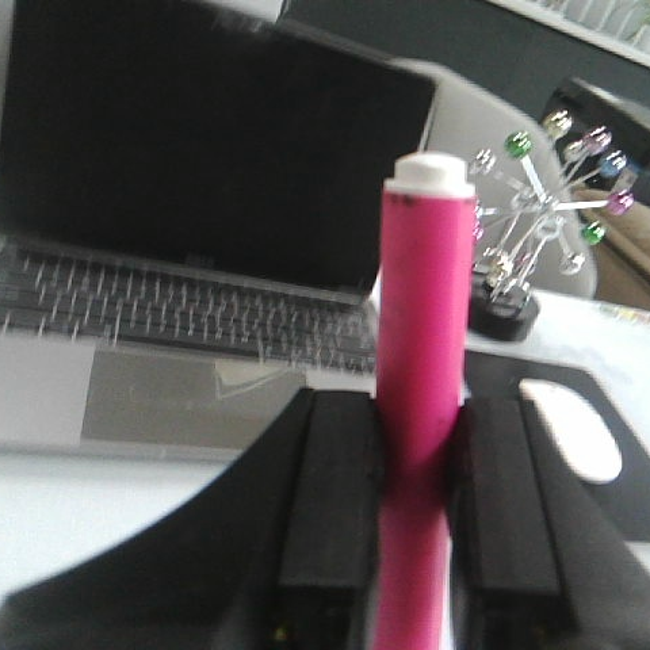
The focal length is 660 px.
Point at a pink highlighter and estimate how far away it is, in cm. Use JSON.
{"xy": [427, 206], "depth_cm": 9.4}
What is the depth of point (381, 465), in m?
0.10
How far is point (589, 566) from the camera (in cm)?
7.6
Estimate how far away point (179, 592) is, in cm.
6.5
